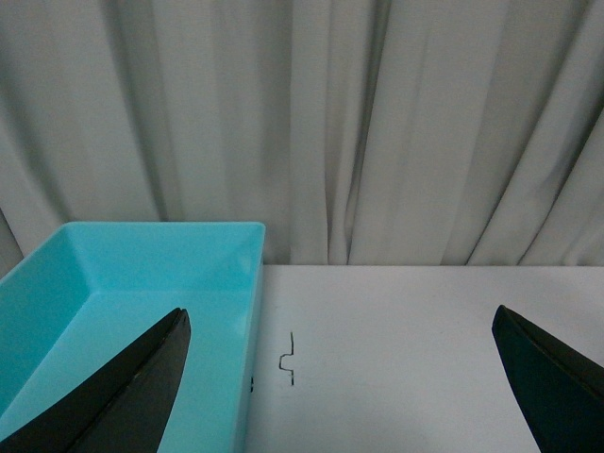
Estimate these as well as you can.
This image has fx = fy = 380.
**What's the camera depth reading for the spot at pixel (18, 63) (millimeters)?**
395 millimeters.

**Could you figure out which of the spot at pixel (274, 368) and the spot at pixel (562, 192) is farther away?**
The spot at pixel (562, 192).

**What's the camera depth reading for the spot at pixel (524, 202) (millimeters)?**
481 millimeters.

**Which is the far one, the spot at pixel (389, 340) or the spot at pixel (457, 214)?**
The spot at pixel (457, 214).

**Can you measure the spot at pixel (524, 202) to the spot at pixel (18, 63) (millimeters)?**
609 millimeters.

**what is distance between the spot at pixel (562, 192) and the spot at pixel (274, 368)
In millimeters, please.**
416 millimeters.

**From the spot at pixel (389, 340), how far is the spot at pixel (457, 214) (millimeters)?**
198 millimeters.

